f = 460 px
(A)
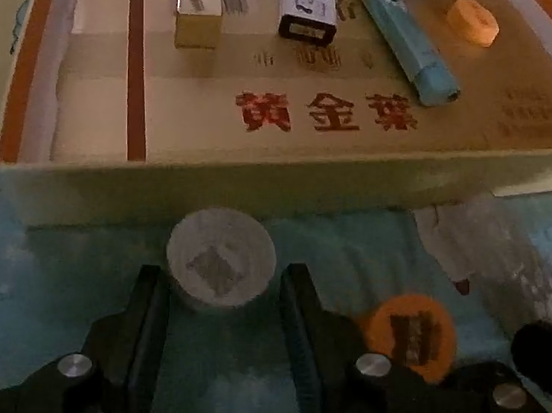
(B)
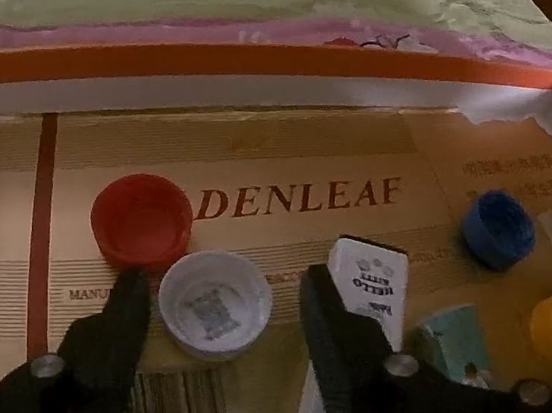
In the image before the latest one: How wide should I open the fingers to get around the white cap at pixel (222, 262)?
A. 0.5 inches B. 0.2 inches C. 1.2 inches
C
